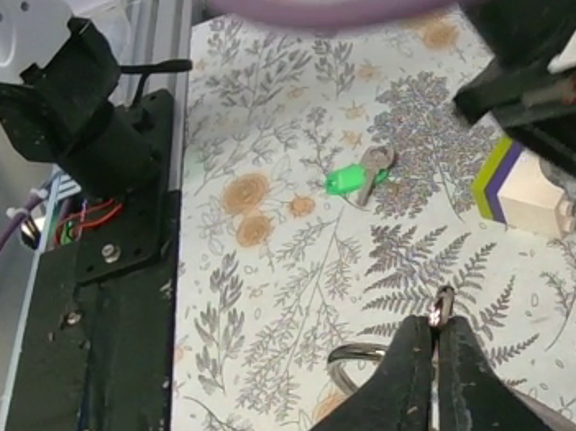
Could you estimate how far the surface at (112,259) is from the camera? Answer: approx. 56.8 centimetres
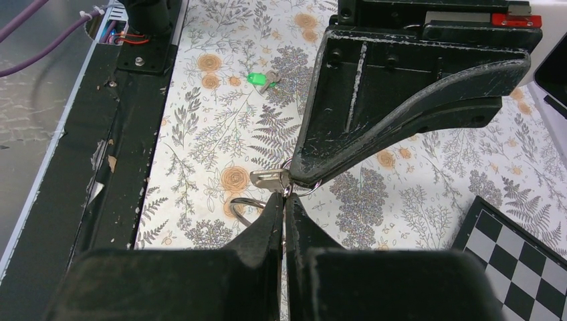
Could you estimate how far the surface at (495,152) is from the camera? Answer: approx. 50.8 centimetres
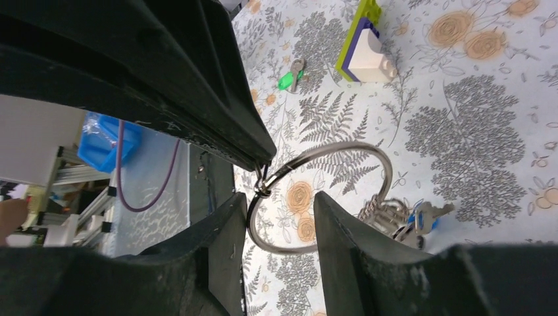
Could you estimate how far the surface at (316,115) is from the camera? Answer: approx. 36.8 centimetres
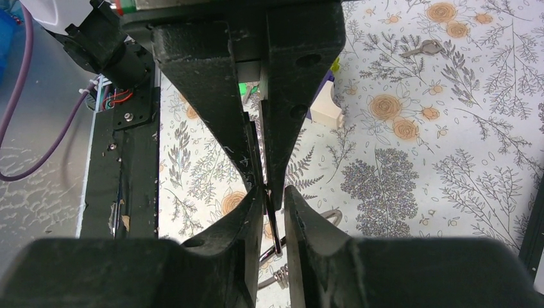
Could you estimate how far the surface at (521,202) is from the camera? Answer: approx. 29.3 centimetres
